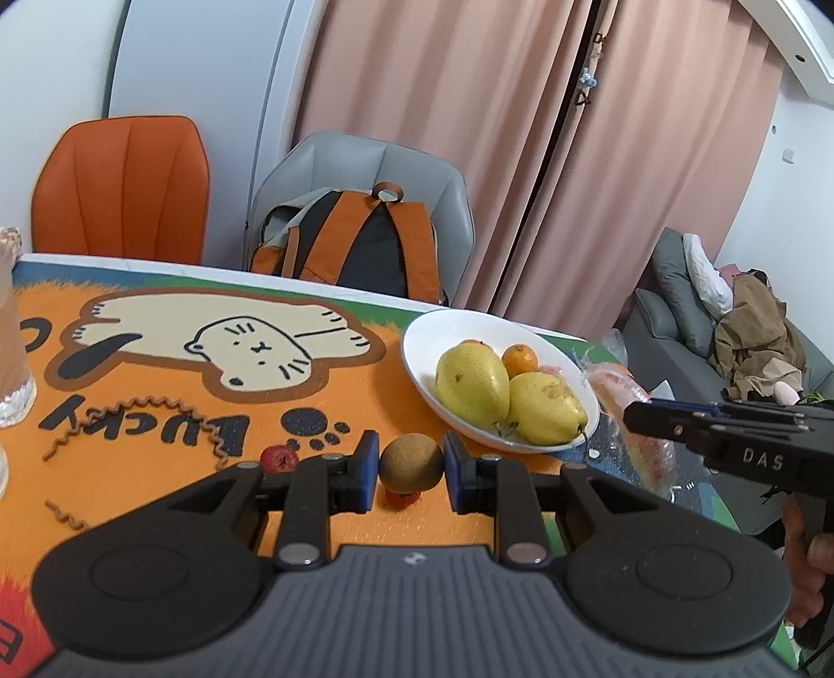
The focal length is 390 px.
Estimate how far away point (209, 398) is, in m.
0.280
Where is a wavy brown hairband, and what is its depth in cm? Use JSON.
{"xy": [97, 415], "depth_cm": 21.9}
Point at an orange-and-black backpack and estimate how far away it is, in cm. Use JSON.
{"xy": [348, 239], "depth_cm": 69.2}
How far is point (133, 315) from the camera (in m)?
0.328
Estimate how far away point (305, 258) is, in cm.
65.8
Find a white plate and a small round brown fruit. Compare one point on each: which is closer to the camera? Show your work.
White plate: pixel (438, 330), depth ≈ 40.3 cm
Small round brown fruit: pixel (412, 460), depth ≈ 12.9 cm
Depths: 12.9 < 40.3
Answer: small round brown fruit
